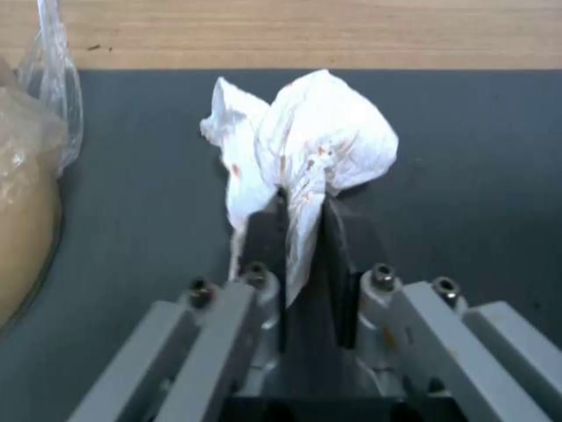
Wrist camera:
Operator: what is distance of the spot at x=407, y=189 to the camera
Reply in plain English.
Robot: The camera is separated from the spot at x=407, y=189 by 146 mm.
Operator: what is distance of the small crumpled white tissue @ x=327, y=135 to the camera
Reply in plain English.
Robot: The camera is separated from the small crumpled white tissue @ x=327, y=135 by 117 mm.
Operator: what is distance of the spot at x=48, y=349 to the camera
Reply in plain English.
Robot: The camera is separated from the spot at x=48, y=349 by 101 mm.
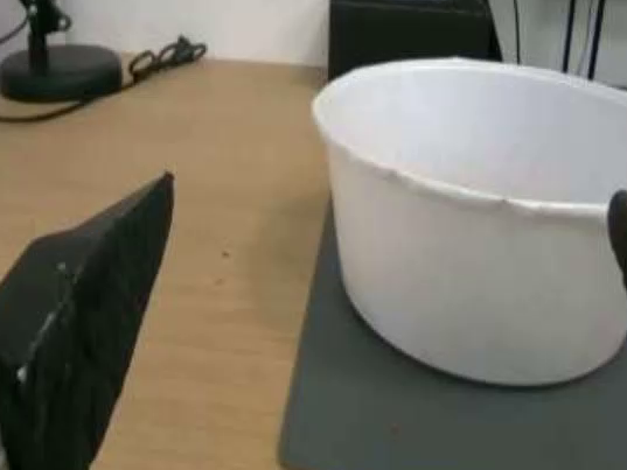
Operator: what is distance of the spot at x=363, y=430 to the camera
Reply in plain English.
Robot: The camera is separated from the spot at x=363, y=430 by 281 mm.
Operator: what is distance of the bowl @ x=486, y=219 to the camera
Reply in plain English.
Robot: The camera is separated from the bowl @ x=486, y=219 by 254 mm.
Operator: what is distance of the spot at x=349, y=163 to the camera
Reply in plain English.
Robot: The camera is separated from the spot at x=349, y=163 by 295 mm.
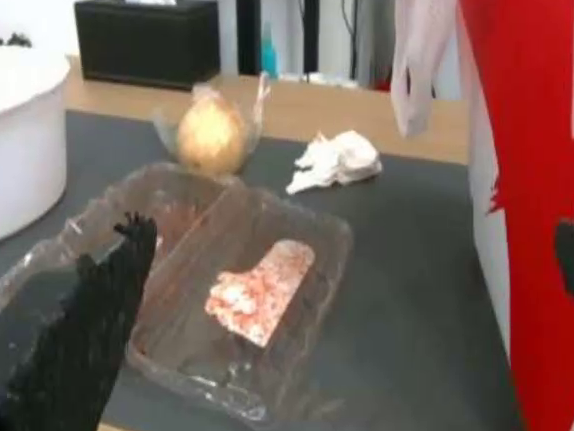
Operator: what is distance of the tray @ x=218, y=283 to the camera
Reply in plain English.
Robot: The camera is separated from the tray @ x=218, y=283 by 382 mm.
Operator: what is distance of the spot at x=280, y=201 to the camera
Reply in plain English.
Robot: The camera is separated from the spot at x=280, y=201 by 472 mm.
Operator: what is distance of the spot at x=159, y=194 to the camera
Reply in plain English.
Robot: The camera is separated from the spot at x=159, y=194 by 490 mm.
